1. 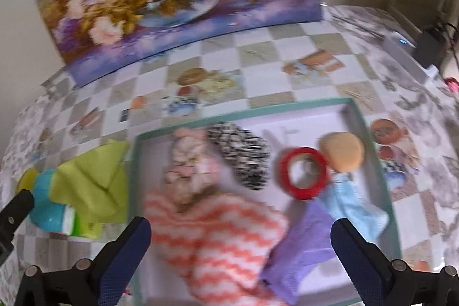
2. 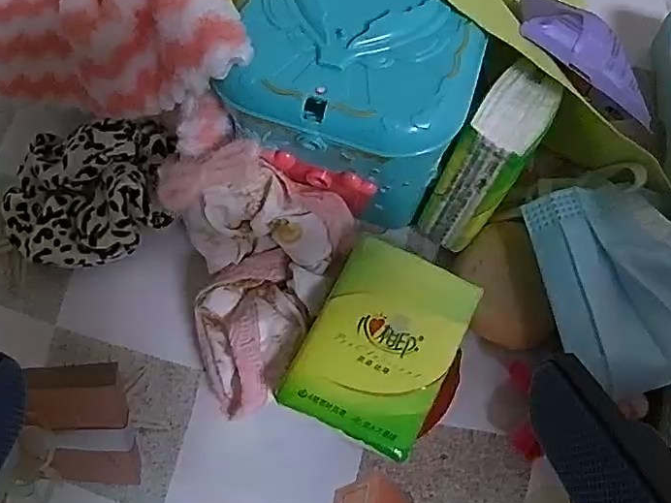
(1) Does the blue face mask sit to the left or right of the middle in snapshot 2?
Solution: right
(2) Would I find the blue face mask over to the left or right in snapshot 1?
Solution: right
